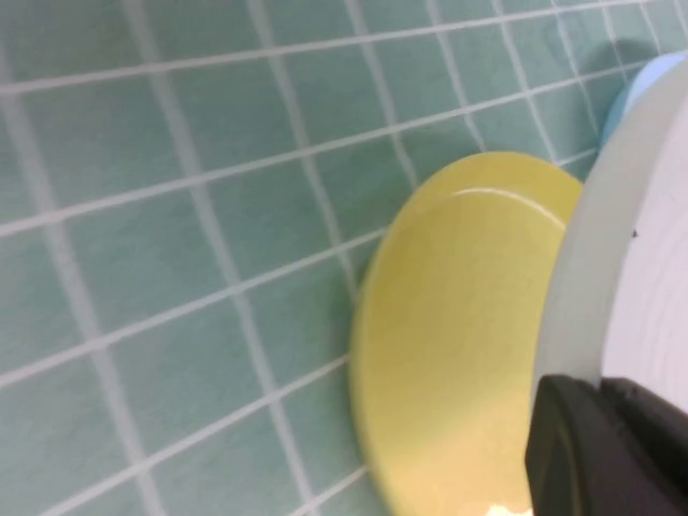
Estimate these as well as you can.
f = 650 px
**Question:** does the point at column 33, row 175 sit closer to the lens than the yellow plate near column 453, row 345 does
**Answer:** yep

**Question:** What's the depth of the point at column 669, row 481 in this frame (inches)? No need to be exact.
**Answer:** 3 inches.

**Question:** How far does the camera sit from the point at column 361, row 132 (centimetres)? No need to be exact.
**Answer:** It's about 28 centimetres away.

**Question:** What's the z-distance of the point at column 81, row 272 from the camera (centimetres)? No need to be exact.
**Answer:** About 21 centimetres from the camera.

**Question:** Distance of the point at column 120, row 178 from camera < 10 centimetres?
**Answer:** nope

